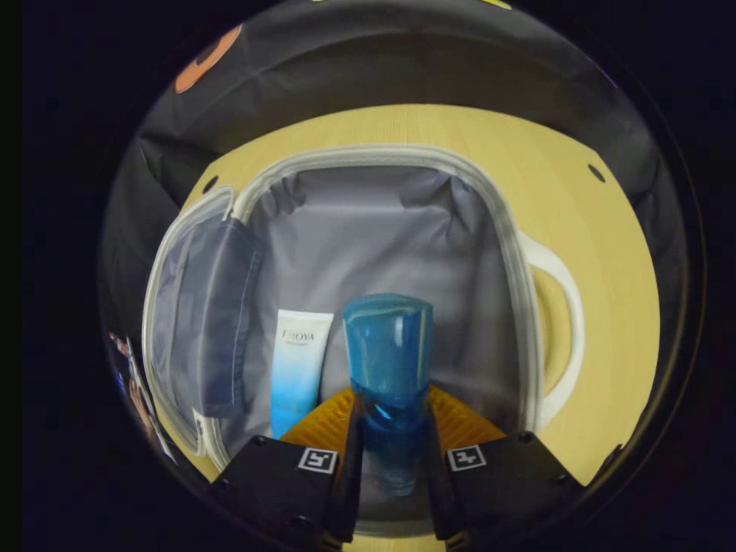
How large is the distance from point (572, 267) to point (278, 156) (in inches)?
17.66

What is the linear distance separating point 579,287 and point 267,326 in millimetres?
323

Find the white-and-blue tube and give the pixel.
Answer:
(297,368)

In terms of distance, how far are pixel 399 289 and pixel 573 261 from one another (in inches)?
8.01

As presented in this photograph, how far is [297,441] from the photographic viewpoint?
0.08 meters

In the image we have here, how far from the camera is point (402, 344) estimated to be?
11.3 centimetres

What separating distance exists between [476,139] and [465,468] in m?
0.43

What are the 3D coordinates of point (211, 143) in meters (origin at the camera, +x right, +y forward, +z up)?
(-0.345, 0.393, 0.336)

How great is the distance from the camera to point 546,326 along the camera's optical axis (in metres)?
0.18

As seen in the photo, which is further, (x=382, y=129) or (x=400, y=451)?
(x=382, y=129)

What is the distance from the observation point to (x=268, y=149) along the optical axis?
0.38 m

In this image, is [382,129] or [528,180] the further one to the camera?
[382,129]

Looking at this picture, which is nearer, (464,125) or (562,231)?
(562,231)

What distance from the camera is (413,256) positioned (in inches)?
8.69

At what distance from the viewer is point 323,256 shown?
236 mm

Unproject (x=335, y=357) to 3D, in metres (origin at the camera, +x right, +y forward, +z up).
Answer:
(-0.027, 0.193, -0.074)

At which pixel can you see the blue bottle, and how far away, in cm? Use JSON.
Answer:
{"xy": [389, 345], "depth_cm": 11.4}

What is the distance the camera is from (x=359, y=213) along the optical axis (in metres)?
0.24

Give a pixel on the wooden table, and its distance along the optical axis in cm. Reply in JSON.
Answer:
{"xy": [589, 253], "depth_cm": 21.3}

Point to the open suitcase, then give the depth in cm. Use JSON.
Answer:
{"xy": [375, 229], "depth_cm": 23.6}

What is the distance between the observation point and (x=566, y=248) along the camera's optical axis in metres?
0.22
